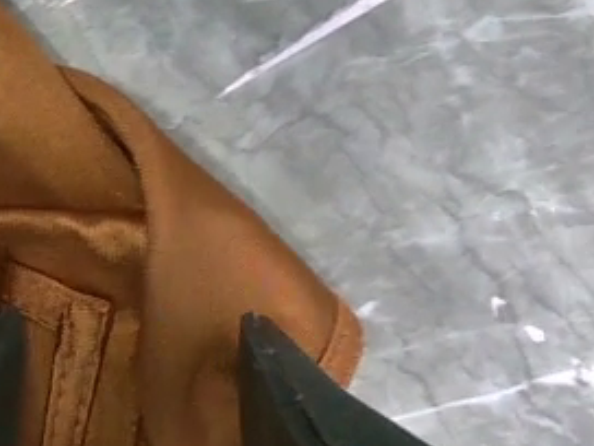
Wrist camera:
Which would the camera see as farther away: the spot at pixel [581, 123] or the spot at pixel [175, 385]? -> the spot at pixel [581, 123]
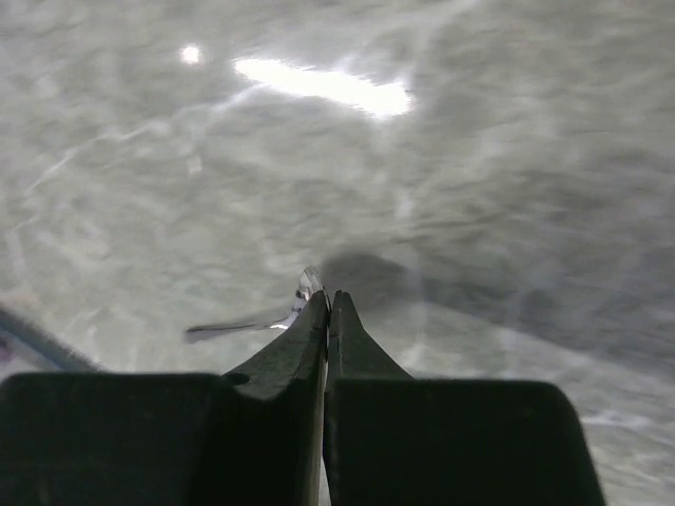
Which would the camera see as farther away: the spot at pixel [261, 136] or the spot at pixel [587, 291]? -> the spot at pixel [261, 136]
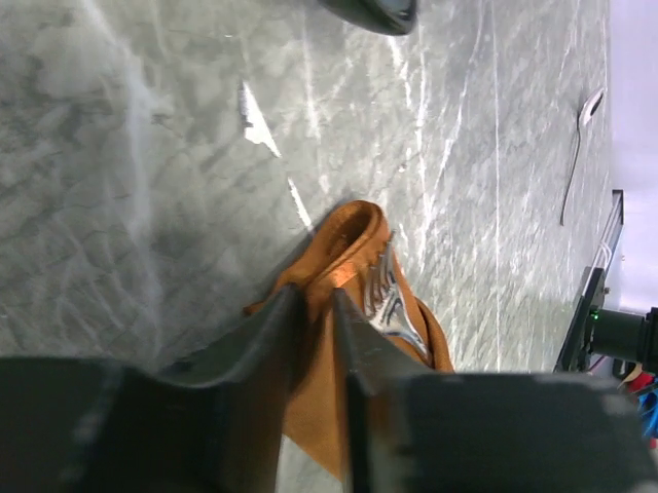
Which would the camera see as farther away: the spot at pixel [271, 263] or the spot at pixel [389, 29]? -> the spot at pixel [271, 263]
